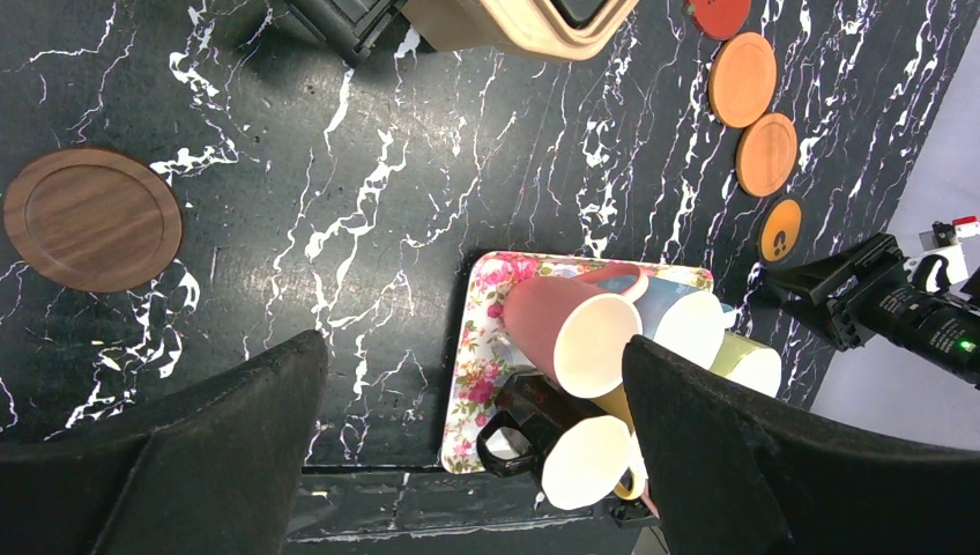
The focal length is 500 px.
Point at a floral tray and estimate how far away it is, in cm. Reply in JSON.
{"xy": [488, 359], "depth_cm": 45.9}
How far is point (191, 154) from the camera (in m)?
0.32
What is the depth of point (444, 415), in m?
0.46
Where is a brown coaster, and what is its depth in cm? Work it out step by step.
Position in the image: (93, 224)
Edge pixels: (93, 149), (93, 290)
Size in pixels = 290 − 149 = 141 px
Real size ≈ 8.7 cm
Depth = focal length × real size / size in pixels = 500 × 8.7 / 141 = 30.9 cm
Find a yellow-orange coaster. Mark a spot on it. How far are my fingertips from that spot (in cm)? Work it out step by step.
Where the fingertips would meet: at (473, 342), depth ≈ 14.9 cm
Yellow-orange coaster: at (766, 147), depth ≈ 53.8 cm
Forward = object depth − fingertip depth = 53.8 − 14.9 = 38.9 cm
Right of the fingertips ≈ 31.2 cm
Down from the fingertips ≈ -16.4 cm
Straight-line distance = √(forward² + right² + down²) = √(38.9² + 31.2² + (-16.4)²) = 52.5 cm
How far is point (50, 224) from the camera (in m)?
0.29
